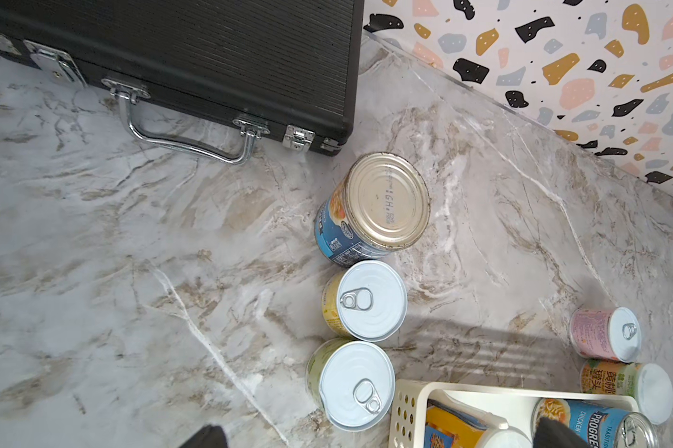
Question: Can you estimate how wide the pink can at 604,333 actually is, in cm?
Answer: 6.7 centimetres.

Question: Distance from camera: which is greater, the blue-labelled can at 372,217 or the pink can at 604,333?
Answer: The pink can.

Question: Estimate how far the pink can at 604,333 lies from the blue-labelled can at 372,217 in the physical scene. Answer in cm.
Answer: 39.8 centimetres.

